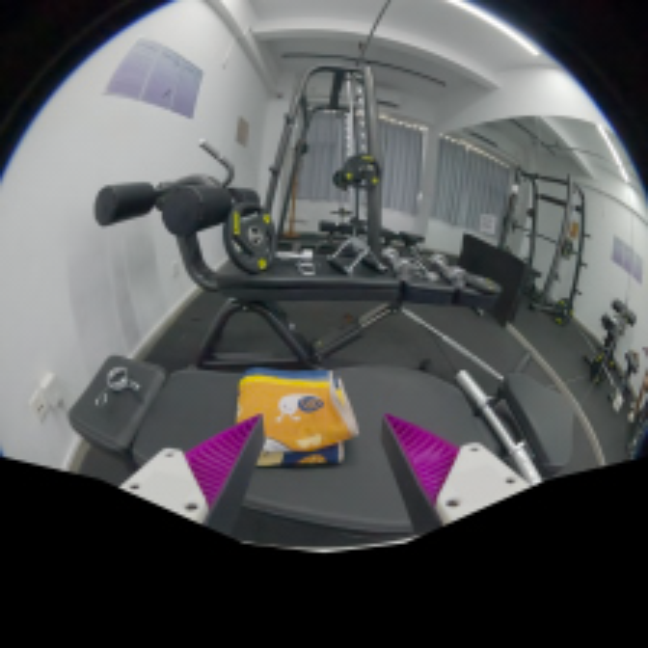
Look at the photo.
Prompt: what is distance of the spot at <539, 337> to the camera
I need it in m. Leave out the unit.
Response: 2.01

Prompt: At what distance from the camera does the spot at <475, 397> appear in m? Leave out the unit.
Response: 0.55

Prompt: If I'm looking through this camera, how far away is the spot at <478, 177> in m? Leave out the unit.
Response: 3.95

